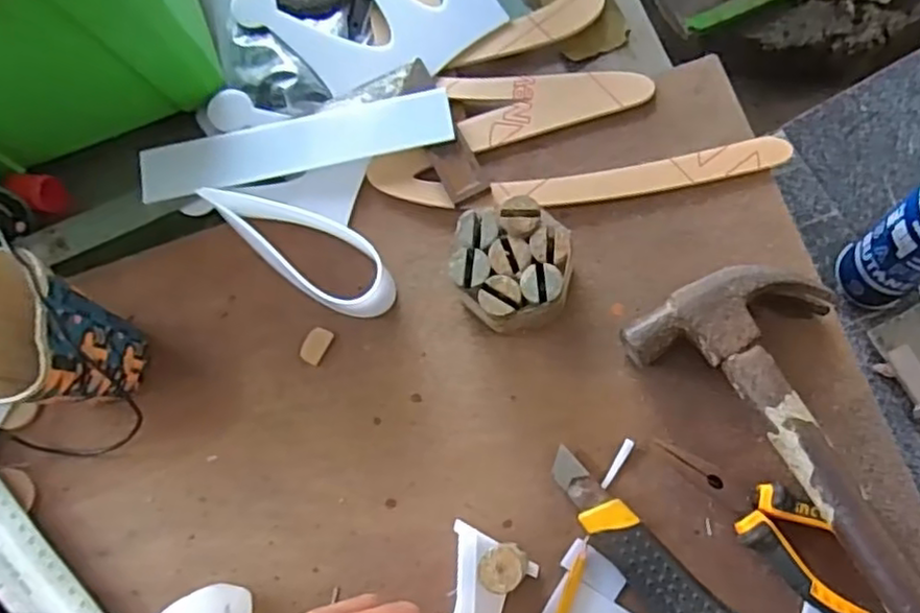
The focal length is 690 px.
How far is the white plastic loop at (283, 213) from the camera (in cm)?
45.3
